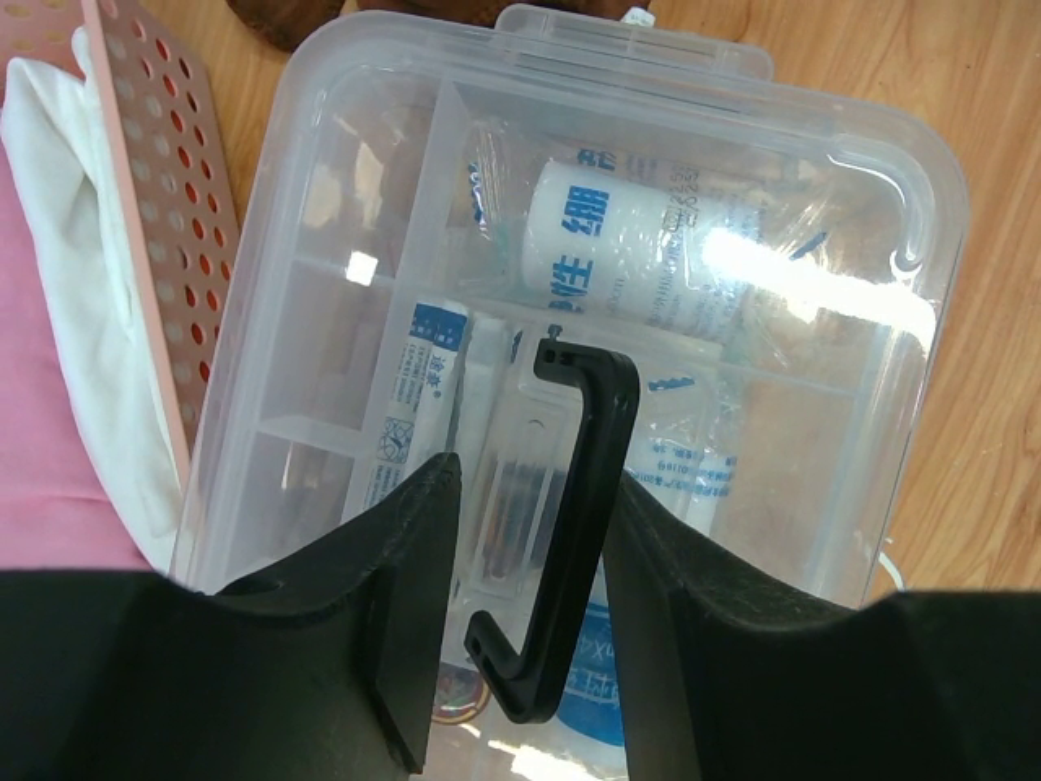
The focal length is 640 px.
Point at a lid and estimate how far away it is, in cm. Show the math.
Location: (472, 194)
Opposite edges: (224, 325), (897, 486)
Size in pixels = sqrt((897 - 224)^2 + (486 - 325)^2) = 692 px
Actual size ≈ 16.9 cm
Depth = focal length * actual size / size in pixels = 640 * 16.9 / 692 = 15.6 cm
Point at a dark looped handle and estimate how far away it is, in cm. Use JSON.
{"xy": [526, 682], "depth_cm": 12.3}
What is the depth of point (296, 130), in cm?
15.6
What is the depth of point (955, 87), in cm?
26.1
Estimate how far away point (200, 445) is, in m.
0.171
